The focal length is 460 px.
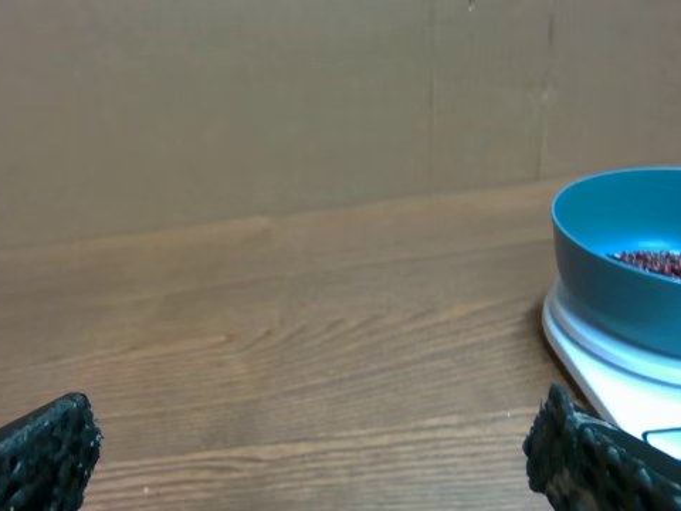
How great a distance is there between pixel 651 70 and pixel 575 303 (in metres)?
0.45

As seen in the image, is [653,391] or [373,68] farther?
[373,68]

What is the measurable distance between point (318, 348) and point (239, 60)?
0.36 meters

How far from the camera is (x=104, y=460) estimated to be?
0.982ft

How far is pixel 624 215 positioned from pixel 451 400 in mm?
206

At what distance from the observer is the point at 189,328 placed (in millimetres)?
419

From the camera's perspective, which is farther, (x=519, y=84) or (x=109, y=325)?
(x=519, y=84)

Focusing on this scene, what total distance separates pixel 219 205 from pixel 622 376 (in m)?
0.50

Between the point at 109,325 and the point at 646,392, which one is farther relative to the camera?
the point at 109,325

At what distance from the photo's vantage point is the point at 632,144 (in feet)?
2.08

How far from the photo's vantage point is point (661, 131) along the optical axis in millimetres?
630

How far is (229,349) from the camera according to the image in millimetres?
387

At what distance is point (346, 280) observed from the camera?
0.46m

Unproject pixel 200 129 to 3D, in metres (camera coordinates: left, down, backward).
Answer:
(0.178, -0.159, -0.576)

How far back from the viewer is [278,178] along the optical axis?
2.013 ft

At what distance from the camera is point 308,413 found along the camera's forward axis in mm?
319

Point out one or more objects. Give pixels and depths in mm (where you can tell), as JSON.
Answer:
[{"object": "bowl", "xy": [661, 270]}, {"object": "scale", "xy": [617, 376], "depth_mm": 292}]

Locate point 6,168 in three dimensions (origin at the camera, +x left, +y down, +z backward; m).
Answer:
(0.434, -0.113, -0.576)
